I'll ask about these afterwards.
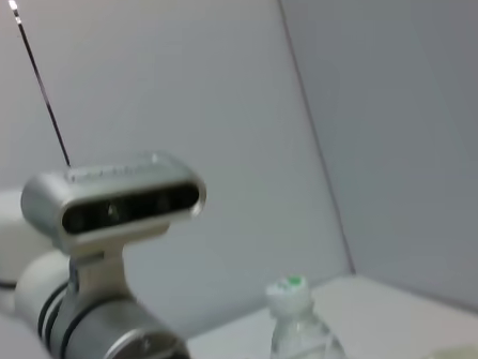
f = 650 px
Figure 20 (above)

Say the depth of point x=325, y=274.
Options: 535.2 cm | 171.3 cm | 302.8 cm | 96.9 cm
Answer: 96.9 cm
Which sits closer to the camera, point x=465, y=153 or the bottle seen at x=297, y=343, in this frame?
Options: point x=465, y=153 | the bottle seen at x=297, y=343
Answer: the bottle seen at x=297, y=343
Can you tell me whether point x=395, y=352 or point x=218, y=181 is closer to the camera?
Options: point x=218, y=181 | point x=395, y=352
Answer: point x=395, y=352
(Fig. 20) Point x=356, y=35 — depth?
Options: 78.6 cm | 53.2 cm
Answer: 78.6 cm
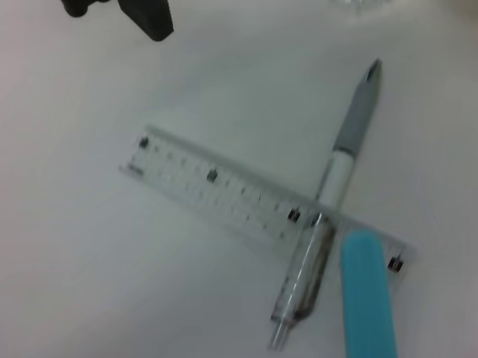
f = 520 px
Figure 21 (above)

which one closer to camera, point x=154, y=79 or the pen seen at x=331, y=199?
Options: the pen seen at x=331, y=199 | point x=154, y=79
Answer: the pen seen at x=331, y=199
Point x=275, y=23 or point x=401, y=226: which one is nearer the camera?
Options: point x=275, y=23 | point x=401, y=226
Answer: point x=401, y=226
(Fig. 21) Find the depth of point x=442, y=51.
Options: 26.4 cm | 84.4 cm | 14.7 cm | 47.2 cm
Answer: 26.4 cm
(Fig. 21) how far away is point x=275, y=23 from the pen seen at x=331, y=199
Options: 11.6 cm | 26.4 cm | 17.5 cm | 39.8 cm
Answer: 11.6 cm
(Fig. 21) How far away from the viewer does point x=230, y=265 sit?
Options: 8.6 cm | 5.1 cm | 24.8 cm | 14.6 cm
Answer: 24.8 cm
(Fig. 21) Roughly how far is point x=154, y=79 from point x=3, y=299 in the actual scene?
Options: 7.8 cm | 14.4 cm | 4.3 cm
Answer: 14.4 cm
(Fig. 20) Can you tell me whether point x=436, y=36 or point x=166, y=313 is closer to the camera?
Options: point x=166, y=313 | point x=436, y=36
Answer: point x=436, y=36
